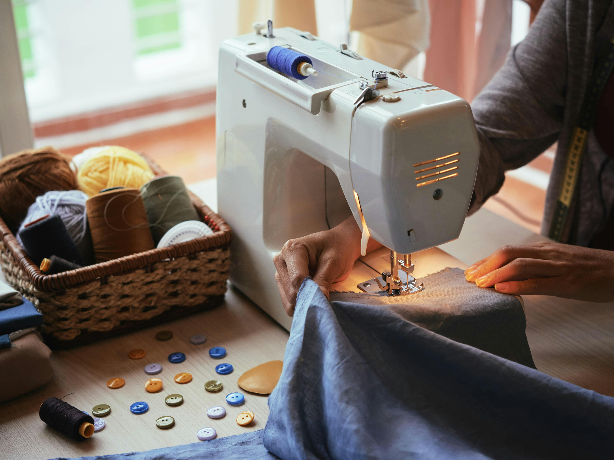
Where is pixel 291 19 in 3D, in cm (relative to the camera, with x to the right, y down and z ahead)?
(-4, -52, 150)

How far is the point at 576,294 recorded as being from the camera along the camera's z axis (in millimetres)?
949

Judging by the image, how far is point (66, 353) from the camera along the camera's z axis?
1008mm

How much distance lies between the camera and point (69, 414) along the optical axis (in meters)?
0.83

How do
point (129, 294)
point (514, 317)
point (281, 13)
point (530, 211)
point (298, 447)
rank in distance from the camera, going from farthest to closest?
point (530, 211), point (281, 13), point (129, 294), point (514, 317), point (298, 447)

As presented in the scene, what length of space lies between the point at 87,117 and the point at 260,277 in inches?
90.9

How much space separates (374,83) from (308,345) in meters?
0.35

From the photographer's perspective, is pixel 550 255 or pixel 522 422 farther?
pixel 550 255

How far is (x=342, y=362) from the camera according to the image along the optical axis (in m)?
0.71

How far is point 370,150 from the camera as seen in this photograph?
746mm

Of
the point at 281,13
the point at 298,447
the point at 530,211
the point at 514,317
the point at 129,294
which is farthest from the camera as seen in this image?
the point at 530,211

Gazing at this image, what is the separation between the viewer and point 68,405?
0.86 meters

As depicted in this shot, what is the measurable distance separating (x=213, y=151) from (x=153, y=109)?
400 mm

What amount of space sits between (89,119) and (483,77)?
1984 mm

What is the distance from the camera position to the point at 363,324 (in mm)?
772

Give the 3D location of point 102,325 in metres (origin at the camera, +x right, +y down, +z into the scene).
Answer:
(-0.34, 0.16, 1.02)

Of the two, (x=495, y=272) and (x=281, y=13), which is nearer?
(x=495, y=272)

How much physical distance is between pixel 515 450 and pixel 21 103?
1.45 m

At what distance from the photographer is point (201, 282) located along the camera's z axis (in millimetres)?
1082

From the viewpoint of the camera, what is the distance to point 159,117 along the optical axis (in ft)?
11.3

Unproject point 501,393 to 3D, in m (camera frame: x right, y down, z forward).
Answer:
(0.23, 0.20, 0.74)

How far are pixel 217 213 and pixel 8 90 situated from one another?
758mm

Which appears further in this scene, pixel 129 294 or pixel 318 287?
pixel 129 294
